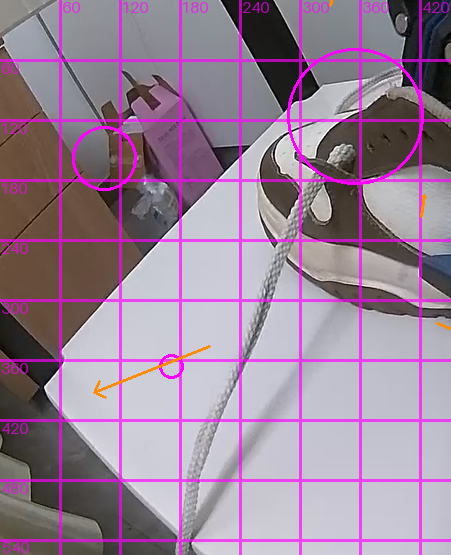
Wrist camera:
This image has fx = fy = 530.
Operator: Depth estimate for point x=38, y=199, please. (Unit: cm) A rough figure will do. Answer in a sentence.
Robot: The depth is 93 cm.
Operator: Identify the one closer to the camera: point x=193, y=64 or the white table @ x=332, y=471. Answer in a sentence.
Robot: It's the white table @ x=332, y=471.
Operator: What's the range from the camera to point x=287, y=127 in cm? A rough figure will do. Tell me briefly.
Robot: Estimated at 41 cm.
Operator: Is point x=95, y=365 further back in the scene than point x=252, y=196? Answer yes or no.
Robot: No
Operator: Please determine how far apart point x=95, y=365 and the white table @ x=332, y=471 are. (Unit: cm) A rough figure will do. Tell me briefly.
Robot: approx 17 cm
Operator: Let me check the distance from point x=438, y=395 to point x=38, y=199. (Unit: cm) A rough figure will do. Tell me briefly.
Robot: Looks like 87 cm.
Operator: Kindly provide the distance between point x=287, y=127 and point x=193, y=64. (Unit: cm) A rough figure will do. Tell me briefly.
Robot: Approximately 74 cm.
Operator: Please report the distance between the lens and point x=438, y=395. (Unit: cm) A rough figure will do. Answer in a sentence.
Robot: I'd say 18 cm.
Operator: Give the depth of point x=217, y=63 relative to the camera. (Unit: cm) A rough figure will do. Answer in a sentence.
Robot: It's about 102 cm away.
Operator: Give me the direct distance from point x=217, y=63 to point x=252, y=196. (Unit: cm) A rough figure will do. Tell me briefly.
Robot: Around 76 cm, point to point.
